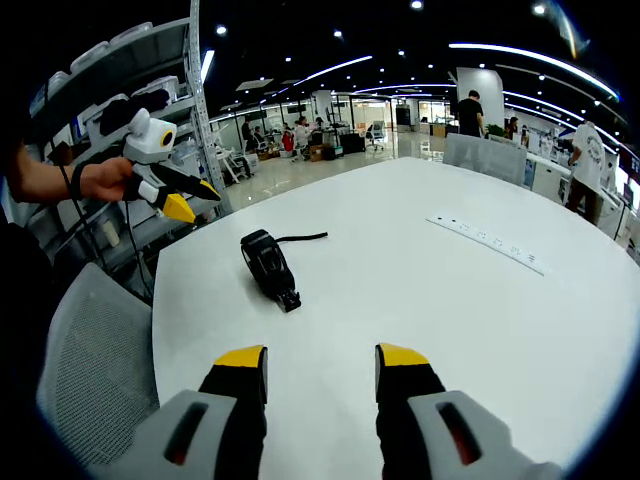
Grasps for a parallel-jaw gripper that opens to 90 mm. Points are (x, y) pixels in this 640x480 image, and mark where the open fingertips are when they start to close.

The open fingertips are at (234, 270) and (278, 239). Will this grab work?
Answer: Yes

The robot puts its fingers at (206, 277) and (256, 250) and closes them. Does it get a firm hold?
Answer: No

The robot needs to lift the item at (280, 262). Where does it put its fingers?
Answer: [[241, 270], [286, 247]]

